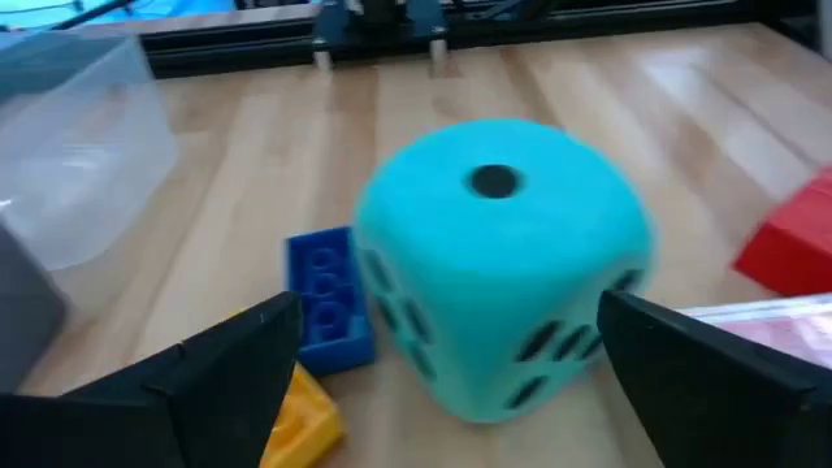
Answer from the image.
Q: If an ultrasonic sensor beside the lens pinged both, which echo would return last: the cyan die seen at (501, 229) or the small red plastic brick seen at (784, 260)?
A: The small red plastic brick
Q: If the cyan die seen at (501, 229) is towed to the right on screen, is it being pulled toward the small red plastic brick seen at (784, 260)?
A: Yes
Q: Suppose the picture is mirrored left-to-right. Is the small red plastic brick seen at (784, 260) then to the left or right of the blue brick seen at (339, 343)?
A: Left
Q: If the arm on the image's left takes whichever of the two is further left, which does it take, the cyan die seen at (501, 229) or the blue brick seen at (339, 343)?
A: The blue brick
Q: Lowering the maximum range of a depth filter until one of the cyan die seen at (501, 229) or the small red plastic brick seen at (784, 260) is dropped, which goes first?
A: The small red plastic brick
